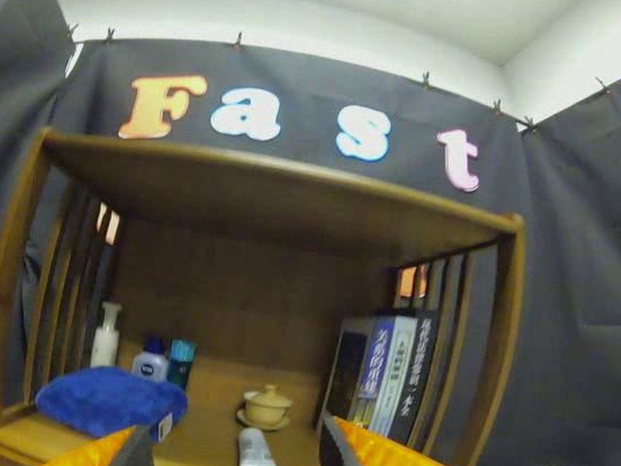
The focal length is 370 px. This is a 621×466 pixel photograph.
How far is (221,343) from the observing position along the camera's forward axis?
654 mm

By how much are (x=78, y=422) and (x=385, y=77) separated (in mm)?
1683

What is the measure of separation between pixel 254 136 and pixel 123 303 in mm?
853

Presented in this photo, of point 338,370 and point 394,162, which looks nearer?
point 338,370

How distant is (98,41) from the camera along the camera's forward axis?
4.117 feet

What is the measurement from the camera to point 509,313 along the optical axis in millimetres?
380

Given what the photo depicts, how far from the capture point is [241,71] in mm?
1350

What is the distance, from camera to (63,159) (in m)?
0.38

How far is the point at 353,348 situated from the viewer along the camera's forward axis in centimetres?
54.1

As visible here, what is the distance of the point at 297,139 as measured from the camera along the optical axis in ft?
4.24

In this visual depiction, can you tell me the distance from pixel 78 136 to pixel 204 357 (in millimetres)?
505

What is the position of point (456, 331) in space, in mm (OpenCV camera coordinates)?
(209, 147, 471)

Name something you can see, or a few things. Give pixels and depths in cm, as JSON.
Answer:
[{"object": "soft blue cloth", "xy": [109, 401], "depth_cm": 37.3}, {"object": "ceramic cup", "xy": [267, 408], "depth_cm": 54.5}, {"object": "white tube", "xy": [259, 463], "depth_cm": 36.7}]

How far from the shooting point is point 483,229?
17.15 inches

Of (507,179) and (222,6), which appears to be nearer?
(507,179)

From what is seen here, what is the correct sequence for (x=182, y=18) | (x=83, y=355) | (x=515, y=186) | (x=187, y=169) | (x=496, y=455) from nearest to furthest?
(x=187, y=169)
(x=83, y=355)
(x=496, y=455)
(x=515, y=186)
(x=182, y=18)

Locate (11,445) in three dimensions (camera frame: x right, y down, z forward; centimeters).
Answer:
(-31.7, 26.2, 23.5)

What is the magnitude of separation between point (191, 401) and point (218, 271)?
0.981ft
